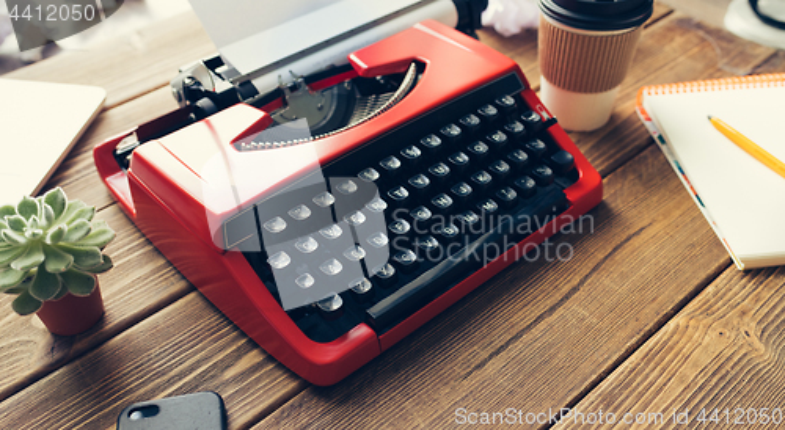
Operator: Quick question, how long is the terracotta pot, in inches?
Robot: Measured end to end, the terracotta pot is approximately 1.8 in.
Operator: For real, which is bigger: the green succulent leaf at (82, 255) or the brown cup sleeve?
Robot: Between the green succulent leaf at (82, 255) and the brown cup sleeve, the one that would be longer end to end is the brown cup sleeve.
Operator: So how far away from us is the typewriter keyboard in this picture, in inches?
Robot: The z-distance from the camera to the typewriter keyboard is 23.5 in.
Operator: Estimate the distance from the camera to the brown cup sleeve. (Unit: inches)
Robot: From the lens, the brown cup sleeve is about 26.6 in away.
